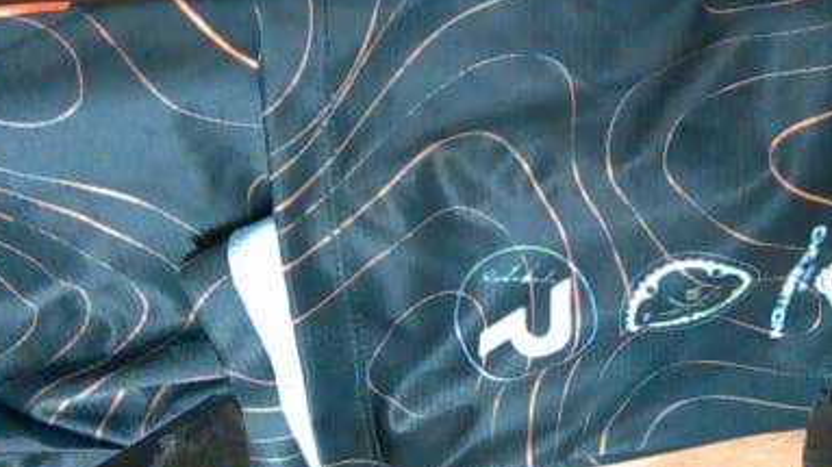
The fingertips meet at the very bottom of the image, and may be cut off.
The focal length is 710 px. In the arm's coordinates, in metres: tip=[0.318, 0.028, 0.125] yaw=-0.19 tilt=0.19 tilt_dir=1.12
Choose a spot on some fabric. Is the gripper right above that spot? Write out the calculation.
Fabric: at (555, 163)
Going straight down, the gripper lands at: (503, 207)
Error right in the image ≈ 0.015 m
Error up in the image ≈ 0.013 m
Image right, in the arm's axes = (cos(yaw), sin(yaw)) = (cos(-0.19), sin(-0.19)) = (0.982, -0.189)
Image up, in the arm's axes = (-sin(yaw), cos(yaw)) = (0.189, 0.982)
Move = error right · image right + error up · image up = 0.015 · (0.982, -0.189) + 0.013 · (0.189, 0.982) = (0.017, 0.010) m
New position = tip + move = (0.318, 0.028) + (0.017, 0.010) = (0.335, 0.038) m
Length of the move = √(0.017² + 0.010²) = 0.01972 m
Lined up (within 0.02 m)? 0.01972 < 0.02, so yes
